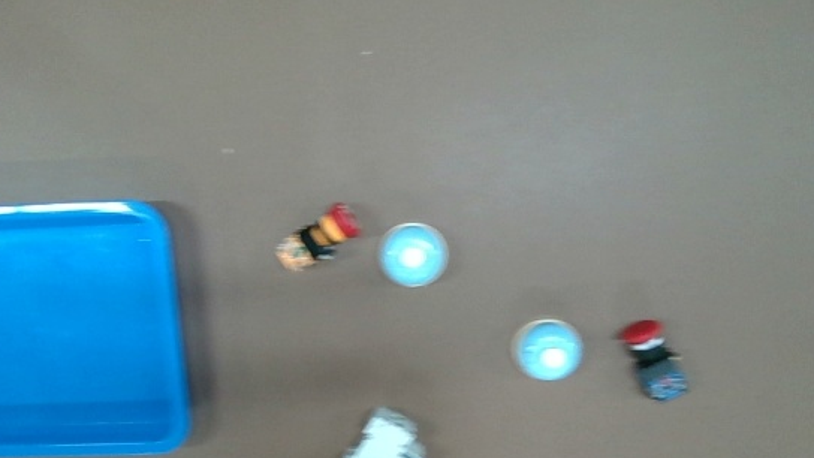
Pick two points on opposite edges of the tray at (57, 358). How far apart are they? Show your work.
True size ~ 26.2 cm
Edges: (54, 204), (60, 454)
Size in the image = sqrt((60 - 54)**2 + (454 - 204)**2) = 250 px
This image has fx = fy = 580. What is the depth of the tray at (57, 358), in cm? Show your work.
Depth = focal length * true size / size in the image = 580 * 26.2 / 250 = 60.8 cm
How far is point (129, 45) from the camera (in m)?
0.563
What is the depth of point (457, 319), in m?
0.598
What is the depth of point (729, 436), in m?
0.606
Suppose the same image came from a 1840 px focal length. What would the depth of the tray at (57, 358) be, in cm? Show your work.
Depth = focal length * true size / size in the image = 1840 * 26.2 / 250 = 192.8 cm
